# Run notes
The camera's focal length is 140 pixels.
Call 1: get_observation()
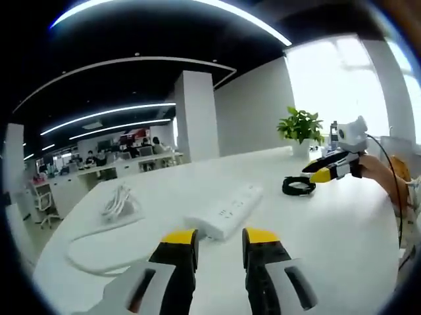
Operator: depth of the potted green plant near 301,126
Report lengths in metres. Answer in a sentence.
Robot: The camera is separated from the potted green plant near 301,126 by 0.79 m.
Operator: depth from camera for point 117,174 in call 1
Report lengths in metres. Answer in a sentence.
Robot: Point 117,174 in call 1 has a depth from the camera of 1.71 m.
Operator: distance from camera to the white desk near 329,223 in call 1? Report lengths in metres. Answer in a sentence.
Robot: The distance between the camera and the white desk near 329,223 in call 1 comes out to 0.18 m.
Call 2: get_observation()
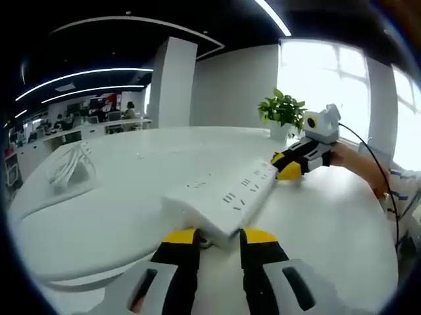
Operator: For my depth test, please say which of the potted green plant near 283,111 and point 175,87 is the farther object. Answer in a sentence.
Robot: Of the potted green plant near 283,111 and point 175,87, the one with the larger depth is point 175,87.
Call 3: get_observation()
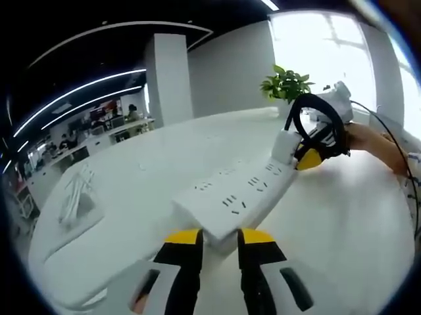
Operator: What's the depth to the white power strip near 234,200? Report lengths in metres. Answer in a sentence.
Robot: Relative to the camera, the white power strip near 234,200 sits at a depth of 0.13 m.
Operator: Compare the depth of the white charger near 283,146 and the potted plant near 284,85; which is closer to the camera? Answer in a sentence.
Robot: In the depth comparison of the white charger near 283,146 and the potted plant near 284,85, the closer one is the white charger.
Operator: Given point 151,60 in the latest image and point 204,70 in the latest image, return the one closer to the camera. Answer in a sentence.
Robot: Comparing point 151,60 in the latest image and point 204,70 in the latest image, the smaller distance from the camera belongs to point 151,60 in the latest image.
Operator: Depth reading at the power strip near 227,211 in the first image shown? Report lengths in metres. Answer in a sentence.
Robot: Relative to the camera, the power strip near 227,211 in the first image shown sits at a depth of 0.23 m.
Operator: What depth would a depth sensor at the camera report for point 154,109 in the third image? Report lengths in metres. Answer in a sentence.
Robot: The camera sees point 154,109 in the third image at a depth of 2.39 m.
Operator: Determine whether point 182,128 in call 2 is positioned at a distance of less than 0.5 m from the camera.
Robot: No.
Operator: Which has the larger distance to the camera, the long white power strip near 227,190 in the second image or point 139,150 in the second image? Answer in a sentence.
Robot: Given the long white power strip near 227,190 in the second image and point 139,150 in the second image, the farther one from the lens is point 139,150 in the second image.
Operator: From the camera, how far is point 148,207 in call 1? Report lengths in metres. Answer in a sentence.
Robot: Measured from the camera, point 148,207 in call 1 is 0.33 m away.
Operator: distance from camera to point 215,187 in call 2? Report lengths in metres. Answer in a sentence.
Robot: The distance between the lens and point 215,187 in call 2 is 0.14 m.
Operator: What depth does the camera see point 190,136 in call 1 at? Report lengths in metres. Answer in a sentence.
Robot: The range from the camera to point 190,136 in call 1 is 2.72 m.
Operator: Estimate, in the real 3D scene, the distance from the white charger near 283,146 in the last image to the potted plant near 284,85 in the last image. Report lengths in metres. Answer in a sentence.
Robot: The white charger near 283,146 in the last image and the potted plant near 284,85 in the last image sit about 0.74 m from each other.
